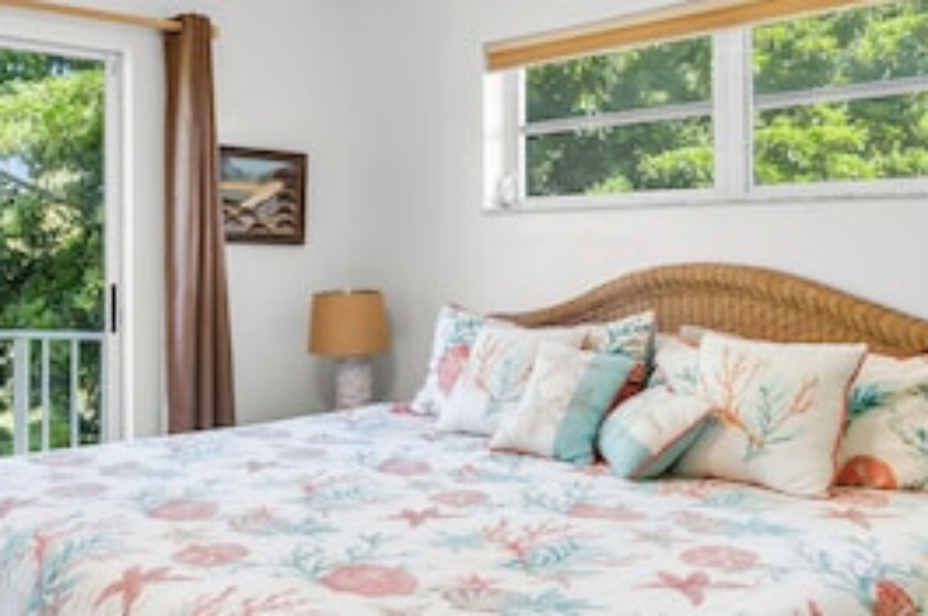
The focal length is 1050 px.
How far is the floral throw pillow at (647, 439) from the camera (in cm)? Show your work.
Endpoints: (599, 428), (705, 428)
True size ≈ 25.2 cm
Size in pixels = 705 - 599 = 106 px
Depth = focal length × true size / size in pixels = 1050 × 25.2 / 106 = 249.6 cm
